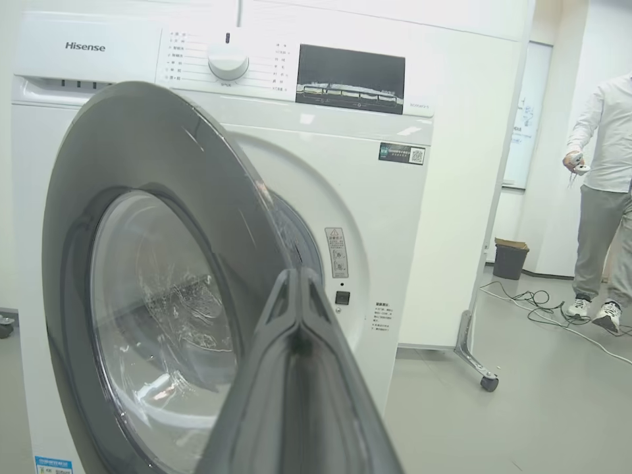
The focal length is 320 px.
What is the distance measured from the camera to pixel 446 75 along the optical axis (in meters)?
1.091

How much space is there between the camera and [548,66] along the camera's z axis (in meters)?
3.001

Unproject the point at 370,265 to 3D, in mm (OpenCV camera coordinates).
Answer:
(80, 44, 497)

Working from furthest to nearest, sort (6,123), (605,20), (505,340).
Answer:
(605,20) > (505,340) > (6,123)

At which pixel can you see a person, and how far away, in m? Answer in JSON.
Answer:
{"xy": [631, 164], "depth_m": 1.875}

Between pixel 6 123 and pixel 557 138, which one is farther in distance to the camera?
pixel 557 138

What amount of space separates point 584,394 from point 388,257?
4.208 ft

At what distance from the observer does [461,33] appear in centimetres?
105.1

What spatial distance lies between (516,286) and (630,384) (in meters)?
1.545

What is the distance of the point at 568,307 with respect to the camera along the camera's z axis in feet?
7.487

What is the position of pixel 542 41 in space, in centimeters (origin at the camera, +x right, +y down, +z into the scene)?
(202.6, -175.4, 292.4)

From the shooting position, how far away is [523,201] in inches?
130.83

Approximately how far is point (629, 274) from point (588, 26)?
6.831 ft

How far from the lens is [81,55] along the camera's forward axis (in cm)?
39.6

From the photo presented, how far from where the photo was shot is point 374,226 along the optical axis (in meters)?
0.487

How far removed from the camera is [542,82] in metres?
3.027

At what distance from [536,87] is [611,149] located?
4.770ft
